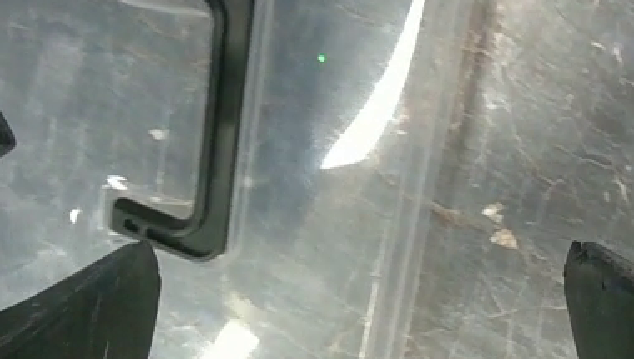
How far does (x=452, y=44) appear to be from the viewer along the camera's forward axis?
176mm

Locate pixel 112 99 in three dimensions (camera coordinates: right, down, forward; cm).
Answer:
(-6.4, -2.6, 23.4)

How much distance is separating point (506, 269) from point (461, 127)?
0.124 ft

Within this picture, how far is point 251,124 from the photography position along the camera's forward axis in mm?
210

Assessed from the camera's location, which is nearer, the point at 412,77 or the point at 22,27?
the point at 412,77

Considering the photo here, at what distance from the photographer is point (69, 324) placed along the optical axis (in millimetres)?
107

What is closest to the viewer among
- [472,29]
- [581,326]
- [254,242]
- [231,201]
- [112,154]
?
[581,326]

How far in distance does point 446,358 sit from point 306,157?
6.7cm

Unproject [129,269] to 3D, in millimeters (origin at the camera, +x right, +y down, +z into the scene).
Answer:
(-34, 16, 133)

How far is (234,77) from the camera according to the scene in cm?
18.6

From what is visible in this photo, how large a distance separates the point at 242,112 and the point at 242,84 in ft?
0.08

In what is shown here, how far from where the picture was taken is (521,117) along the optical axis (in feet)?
0.56

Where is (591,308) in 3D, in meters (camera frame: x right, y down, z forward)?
(0.050, 0.023, 0.128)

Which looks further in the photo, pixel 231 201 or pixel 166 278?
pixel 166 278

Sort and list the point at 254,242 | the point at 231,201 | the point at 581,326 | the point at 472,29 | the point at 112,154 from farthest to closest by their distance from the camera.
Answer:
the point at 112,154 > the point at 254,242 > the point at 231,201 > the point at 472,29 > the point at 581,326

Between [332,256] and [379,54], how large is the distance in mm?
58

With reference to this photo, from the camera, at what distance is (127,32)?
226mm

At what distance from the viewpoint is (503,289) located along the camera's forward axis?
0.595ft

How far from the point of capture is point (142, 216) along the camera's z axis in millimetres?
207

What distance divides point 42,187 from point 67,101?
0.113 ft

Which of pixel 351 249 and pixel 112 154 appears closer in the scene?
pixel 351 249

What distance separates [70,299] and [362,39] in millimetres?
107

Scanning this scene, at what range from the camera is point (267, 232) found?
21.4 cm
